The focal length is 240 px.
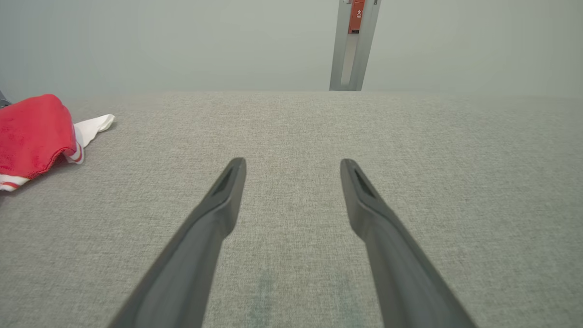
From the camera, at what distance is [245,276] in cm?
15.1

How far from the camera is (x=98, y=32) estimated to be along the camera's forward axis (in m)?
0.528

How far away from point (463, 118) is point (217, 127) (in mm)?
315

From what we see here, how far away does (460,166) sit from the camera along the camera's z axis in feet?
0.753

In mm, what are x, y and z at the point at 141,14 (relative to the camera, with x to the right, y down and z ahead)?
(-354, -354, 515)

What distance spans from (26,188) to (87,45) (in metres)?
0.547

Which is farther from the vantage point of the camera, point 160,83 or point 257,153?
point 160,83

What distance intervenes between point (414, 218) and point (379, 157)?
72 millimetres

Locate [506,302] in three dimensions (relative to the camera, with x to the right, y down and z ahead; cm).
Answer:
(13.3, 8.5, 14.4)

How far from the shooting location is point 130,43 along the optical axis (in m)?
0.553

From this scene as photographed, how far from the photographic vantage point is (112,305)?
0.136m

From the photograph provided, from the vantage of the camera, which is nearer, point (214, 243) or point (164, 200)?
point (214, 243)

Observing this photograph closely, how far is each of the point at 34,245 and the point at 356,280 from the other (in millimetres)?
228

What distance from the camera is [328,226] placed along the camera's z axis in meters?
0.177

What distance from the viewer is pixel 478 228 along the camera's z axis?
0.179 m

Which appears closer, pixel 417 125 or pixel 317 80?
pixel 417 125

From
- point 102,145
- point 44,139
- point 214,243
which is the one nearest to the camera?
point 214,243

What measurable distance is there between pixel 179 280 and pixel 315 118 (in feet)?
0.841

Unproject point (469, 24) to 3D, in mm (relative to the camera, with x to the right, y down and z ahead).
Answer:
(461, -359, 581)

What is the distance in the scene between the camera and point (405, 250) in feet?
0.217

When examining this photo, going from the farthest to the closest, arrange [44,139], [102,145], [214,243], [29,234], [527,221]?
[102,145], [44,139], [527,221], [29,234], [214,243]

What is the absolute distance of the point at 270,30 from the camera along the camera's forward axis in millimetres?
564

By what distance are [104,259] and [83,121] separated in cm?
20.4
